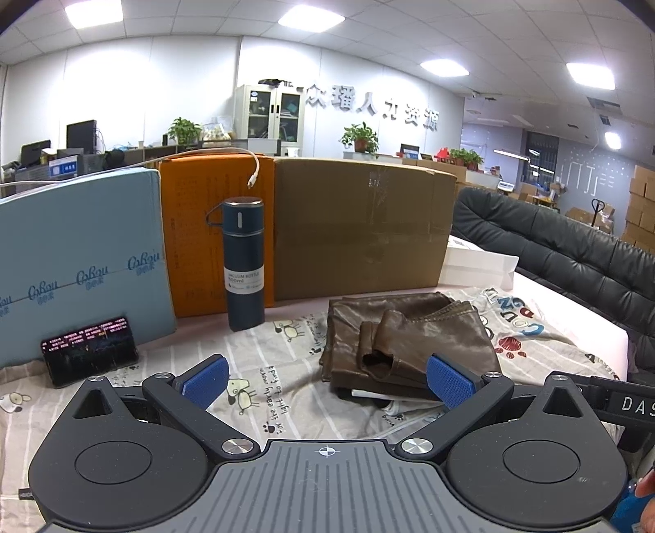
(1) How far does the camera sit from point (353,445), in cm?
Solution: 6.2 cm
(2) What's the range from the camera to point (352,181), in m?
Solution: 0.559 m
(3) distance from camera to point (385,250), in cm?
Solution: 64.6 cm
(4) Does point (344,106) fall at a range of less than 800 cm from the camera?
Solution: yes
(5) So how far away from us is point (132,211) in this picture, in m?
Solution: 0.367 m
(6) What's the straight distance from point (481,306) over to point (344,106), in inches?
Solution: 173.6 in
